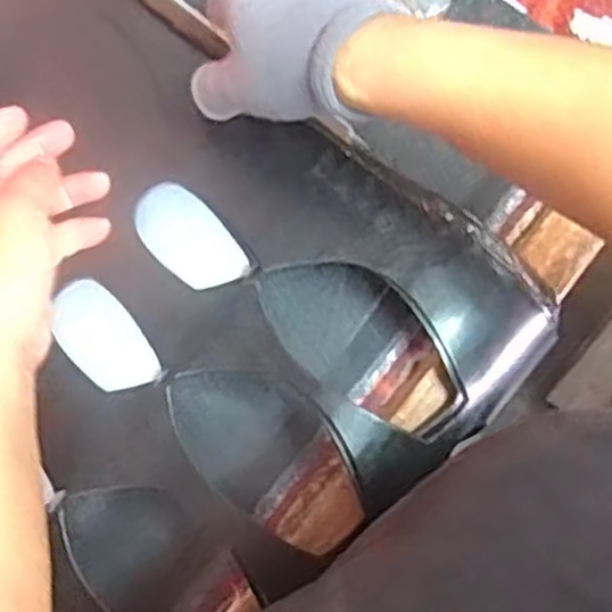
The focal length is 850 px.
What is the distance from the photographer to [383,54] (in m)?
0.350

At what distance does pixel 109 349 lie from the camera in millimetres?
430

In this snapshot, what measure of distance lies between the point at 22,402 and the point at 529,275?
258mm

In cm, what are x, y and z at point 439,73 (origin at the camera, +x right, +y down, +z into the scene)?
(5.3, -9.2, 33.9)

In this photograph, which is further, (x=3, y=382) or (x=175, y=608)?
(x=175, y=608)

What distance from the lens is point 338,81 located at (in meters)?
0.361

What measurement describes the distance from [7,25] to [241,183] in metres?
0.157

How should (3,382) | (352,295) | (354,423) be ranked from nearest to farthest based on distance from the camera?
1. (3,382)
2. (354,423)
3. (352,295)

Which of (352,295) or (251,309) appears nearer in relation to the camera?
(251,309)

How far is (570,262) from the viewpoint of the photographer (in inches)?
18.20

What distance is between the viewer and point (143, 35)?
46.0 centimetres

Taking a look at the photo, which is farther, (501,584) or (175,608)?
(175,608)

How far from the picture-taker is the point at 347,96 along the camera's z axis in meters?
0.361

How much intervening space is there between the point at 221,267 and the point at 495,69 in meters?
0.175

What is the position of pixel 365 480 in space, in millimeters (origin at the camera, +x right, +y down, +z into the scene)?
(29, 86, 421)

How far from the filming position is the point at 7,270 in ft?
1.169

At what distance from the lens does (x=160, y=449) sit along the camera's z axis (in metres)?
0.424

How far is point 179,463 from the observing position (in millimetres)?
423

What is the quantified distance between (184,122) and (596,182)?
223mm

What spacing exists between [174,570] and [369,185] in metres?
0.227

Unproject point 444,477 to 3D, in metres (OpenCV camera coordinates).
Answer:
(0.045, 0.056, 0.278)

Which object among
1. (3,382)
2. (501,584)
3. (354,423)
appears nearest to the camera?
(501,584)

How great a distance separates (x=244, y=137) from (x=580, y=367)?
0.927m
